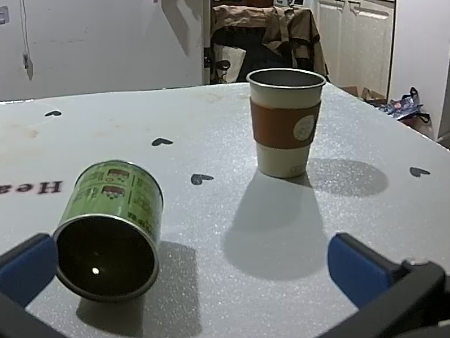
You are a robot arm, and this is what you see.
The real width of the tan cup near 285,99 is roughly sixty-seven millimetres.
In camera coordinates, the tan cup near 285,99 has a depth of four hundred three millimetres.
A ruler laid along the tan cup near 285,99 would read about one hundred twenty-two millimetres.
